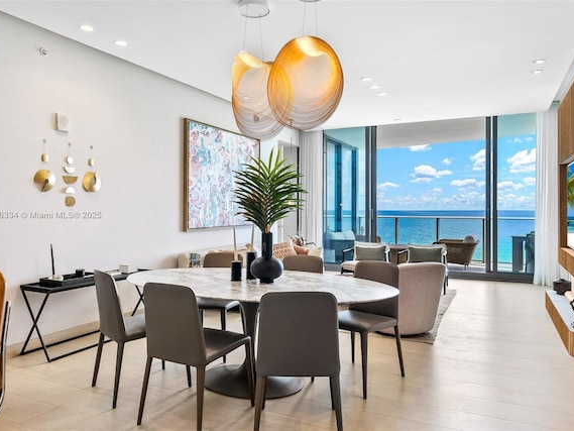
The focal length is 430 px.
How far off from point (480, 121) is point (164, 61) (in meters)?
6.25

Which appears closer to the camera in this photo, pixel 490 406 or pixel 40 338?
pixel 490 406

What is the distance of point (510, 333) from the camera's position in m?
4.24

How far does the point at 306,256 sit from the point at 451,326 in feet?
6.20

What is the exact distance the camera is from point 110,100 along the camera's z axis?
450 centimetres

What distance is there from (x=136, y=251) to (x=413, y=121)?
518cm

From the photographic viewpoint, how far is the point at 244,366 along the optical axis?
3.17m

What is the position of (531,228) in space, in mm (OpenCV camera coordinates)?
(4169, 224, 7326)

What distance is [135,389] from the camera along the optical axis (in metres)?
2.94

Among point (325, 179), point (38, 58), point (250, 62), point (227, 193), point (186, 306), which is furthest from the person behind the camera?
point (325, 179)

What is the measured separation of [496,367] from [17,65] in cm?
456

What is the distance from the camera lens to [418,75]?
497cm

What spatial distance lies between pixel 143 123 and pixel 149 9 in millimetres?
1733

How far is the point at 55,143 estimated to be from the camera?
3.95 meters

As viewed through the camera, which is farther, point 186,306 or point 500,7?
point 500,7

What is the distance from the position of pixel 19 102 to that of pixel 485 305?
553 cm

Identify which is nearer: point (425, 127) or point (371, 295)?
point (371, 295)

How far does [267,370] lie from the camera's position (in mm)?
2238

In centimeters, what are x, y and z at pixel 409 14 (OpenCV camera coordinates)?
(97, -159, 342)

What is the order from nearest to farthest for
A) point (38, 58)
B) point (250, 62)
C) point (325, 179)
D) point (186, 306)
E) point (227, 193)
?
point (186, 306) < point (250, 62) < point (38, 58) < point (227, 193) < point (325, 179)

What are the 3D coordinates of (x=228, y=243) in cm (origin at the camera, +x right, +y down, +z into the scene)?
(-87, 42, 646)

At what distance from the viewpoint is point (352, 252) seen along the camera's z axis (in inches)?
341

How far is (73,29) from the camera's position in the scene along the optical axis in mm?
3770
